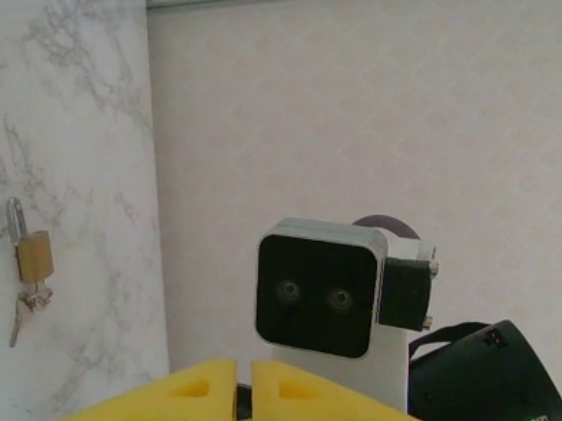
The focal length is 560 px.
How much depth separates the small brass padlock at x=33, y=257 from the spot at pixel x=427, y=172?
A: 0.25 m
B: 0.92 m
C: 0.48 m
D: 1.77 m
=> C
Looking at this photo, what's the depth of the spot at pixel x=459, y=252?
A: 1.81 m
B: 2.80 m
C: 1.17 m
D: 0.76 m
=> D
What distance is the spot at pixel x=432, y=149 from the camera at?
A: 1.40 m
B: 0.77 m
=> B
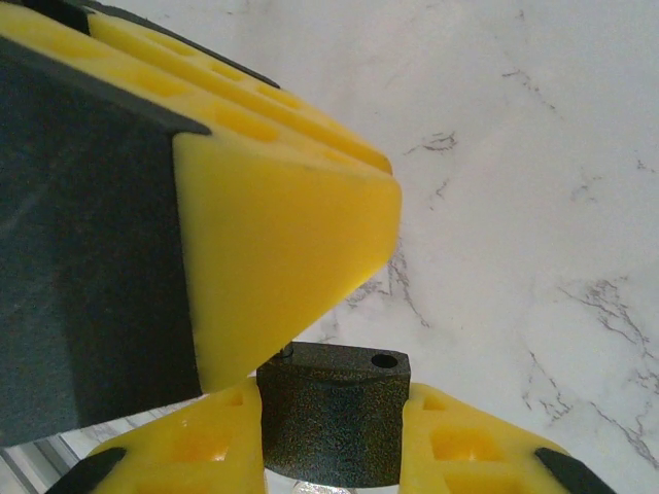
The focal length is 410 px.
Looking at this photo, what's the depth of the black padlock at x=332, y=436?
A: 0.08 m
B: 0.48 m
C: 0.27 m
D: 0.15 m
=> A
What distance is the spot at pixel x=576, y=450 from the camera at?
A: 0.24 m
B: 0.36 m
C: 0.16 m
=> C
